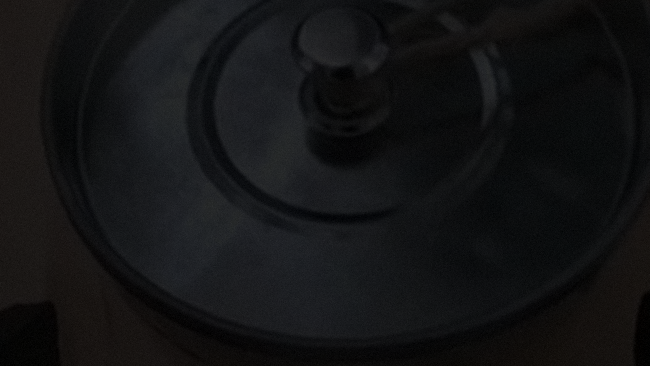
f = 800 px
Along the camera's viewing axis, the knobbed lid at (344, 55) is 9.4cm out.
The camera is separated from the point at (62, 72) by 9.9cm.
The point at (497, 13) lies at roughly 10.1cm from the camera.
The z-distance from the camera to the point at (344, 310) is 8.6cm.
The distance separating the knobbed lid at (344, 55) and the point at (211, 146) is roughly 2.0cm.
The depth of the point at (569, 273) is 8.7cm.
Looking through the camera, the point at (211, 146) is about 9.8cm away.
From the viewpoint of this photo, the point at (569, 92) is 9.6cm away.
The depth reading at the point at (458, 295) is 8.6cm.
